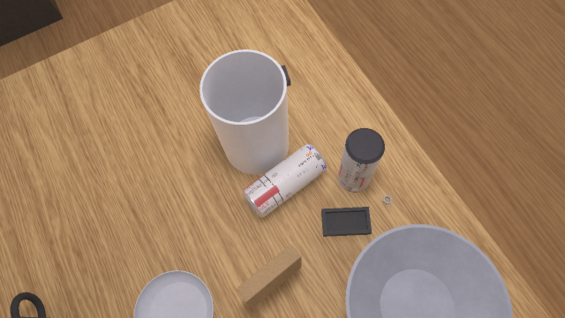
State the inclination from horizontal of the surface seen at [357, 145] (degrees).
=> ~0 degrees
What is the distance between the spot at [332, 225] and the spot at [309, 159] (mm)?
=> ~110 mm
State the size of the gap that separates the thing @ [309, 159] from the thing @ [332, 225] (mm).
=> ~43 mm
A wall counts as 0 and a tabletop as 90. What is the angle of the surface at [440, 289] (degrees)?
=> ~90 degrees
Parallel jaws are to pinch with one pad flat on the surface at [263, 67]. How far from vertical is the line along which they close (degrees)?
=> ~90 degrees
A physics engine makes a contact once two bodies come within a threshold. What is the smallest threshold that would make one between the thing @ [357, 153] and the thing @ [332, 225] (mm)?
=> ~27 mm
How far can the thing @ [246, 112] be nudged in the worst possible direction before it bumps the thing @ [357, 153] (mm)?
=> ~89 mm
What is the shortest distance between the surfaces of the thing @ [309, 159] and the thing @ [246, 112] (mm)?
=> ~7 mm
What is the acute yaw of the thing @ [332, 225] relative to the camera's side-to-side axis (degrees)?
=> ~2 degrees
